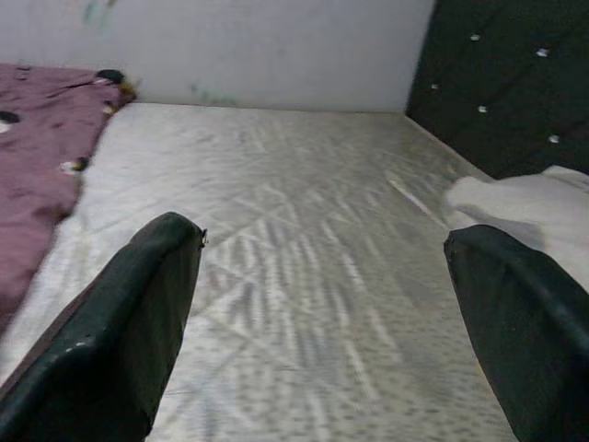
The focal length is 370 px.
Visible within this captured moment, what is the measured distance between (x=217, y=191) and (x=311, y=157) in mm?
333

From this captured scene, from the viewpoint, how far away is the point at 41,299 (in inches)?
21.52

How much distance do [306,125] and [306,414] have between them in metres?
0.99

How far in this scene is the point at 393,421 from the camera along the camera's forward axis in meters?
0.46

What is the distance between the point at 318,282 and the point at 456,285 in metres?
0.55

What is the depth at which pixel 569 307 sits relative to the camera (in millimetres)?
64

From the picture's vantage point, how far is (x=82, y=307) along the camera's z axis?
0.198 ft

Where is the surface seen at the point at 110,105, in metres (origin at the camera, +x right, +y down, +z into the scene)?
(-0.567, -0.349, 1.162)

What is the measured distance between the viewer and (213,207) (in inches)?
31.35

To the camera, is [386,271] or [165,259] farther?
[386,271]

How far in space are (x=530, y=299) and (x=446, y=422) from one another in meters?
0.48

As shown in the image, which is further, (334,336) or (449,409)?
(334,336)

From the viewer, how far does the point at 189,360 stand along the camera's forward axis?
49.3 centimetres

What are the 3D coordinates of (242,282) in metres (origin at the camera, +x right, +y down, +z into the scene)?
(-0.086, 0.106, 0.625)

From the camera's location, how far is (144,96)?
128.8 cm

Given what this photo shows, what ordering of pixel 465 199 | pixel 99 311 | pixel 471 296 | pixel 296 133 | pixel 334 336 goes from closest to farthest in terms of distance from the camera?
pixel 99 311 → pixel 471 296 → pixel 334 336 → pixel 465 199 → pixel 296 133

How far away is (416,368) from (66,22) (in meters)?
1.32

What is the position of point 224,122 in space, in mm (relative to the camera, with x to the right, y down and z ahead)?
(-227, -307, 1212)

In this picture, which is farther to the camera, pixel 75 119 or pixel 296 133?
pixel 296 133

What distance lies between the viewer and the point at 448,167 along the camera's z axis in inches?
44.62

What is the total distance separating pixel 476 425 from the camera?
463mm

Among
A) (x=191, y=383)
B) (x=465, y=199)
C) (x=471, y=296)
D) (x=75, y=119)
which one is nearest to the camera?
(x=471, y=296)

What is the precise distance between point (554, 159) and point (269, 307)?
0.79 m
